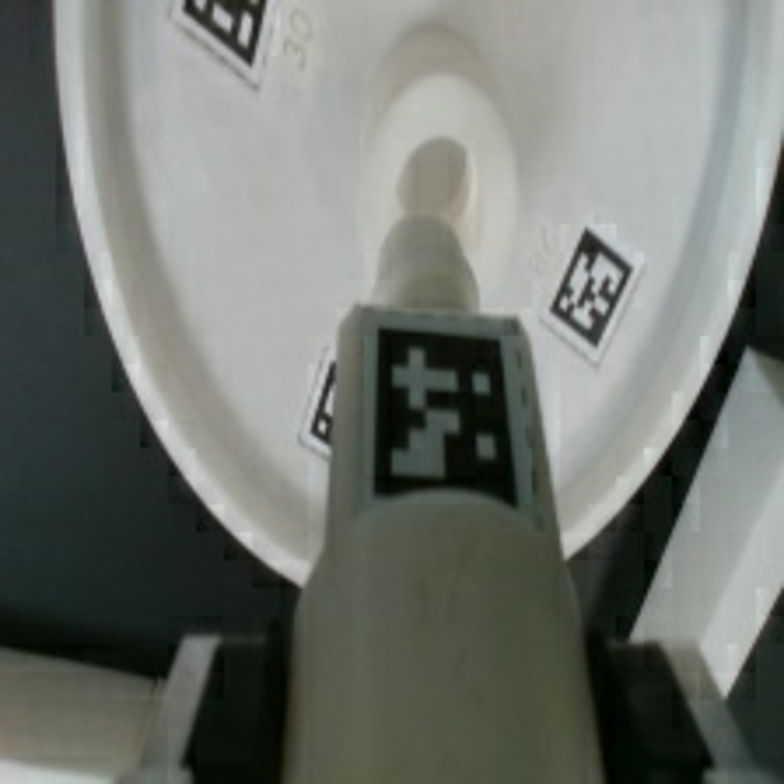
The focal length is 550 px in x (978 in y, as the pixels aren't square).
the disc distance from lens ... 17.2cm
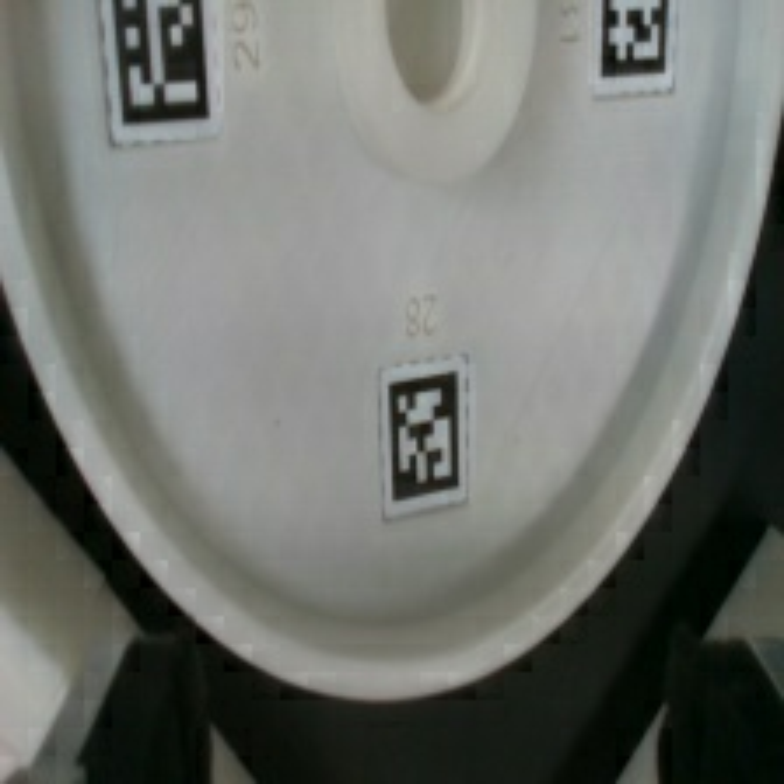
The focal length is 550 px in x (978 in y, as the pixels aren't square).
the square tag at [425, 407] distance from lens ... 15.3cm
